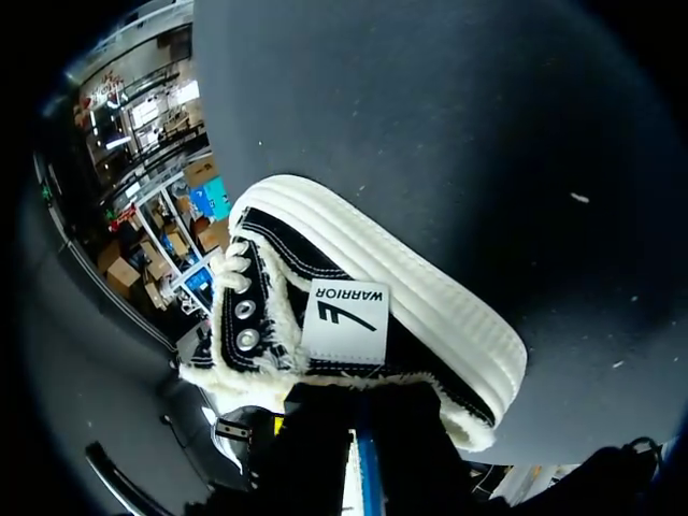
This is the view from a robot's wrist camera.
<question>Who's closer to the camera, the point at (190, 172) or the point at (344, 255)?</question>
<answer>The point at (344, 255) is nearer.</answer>
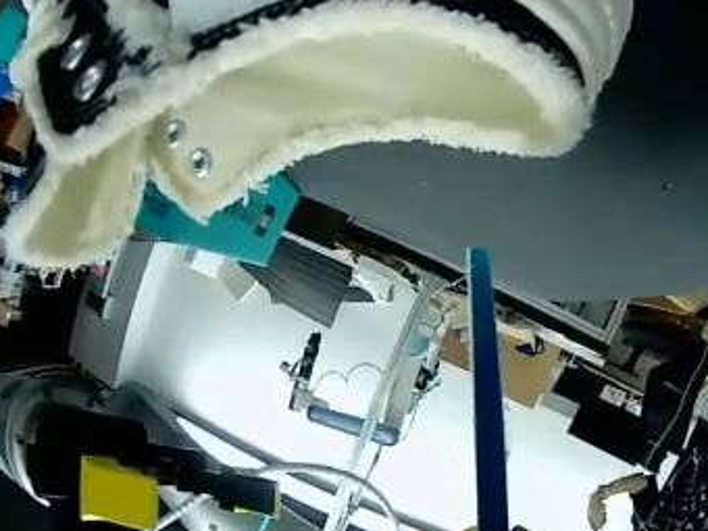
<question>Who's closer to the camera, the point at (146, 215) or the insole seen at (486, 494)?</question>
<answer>The insole seen at (486, 494) is nearer.</answer>
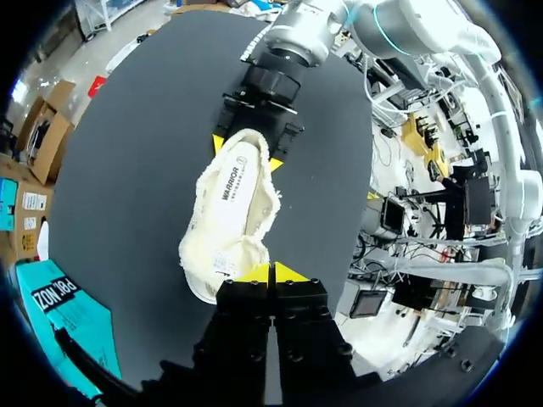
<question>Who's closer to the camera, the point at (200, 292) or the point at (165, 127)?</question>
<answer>The point at (200, 292) is nearer.</answer>
